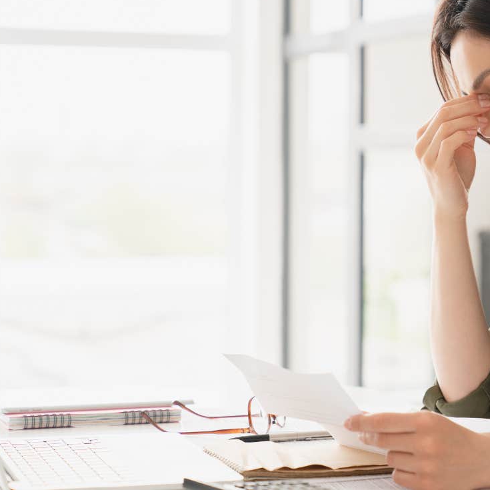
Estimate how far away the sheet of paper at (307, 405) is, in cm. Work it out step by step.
Edge pixels: (224, 355), (384, 453)
Real size parallel to the image plane ~ 21.7 cm
Size in pixels = sqrt((384 - 224)**2 + (453 - 355)**2) = 188 px
Focal length ~ 2190 px
Depth = focal length * real size / size in pixels = 2190 * 21.7 / 188 = 252.8 cm
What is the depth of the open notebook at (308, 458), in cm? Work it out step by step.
Edge pixels: (210, 456), (384, 457)
Real size parallel to the image plane ~ 20.0 cm
Size in pixels = sqrt((384 - 210)**2 + (457 - 456)**2) = 174 px
Depth = focal length * real size / size in pixels = 2190 * 20.0 / 174 = 251.7 cm
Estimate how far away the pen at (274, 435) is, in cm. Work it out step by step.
Edge pixels: (230, 438), (330, 434)
Real size parallel to the image plane ~ 12.5 cm
Size in pixels = sqrt((330 - 230)**2 + (438 - 434)**2) = 100 px
Depth = focal length * real size / size in pixels = 2190 * 12.5 / 100 = 273.8 cm
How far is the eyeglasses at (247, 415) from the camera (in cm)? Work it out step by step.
Edge pixels: (148, 423), (285, 419)
Real size parallel to the image plane ~ 17.6 cm
Size in pixels = sqrt((285 - 148)**2 + (423 - 419)**2) = 137 px
Depth = focal length * real size / size in pixels = 2190 * 17.6 / 137 = 281.3 cm
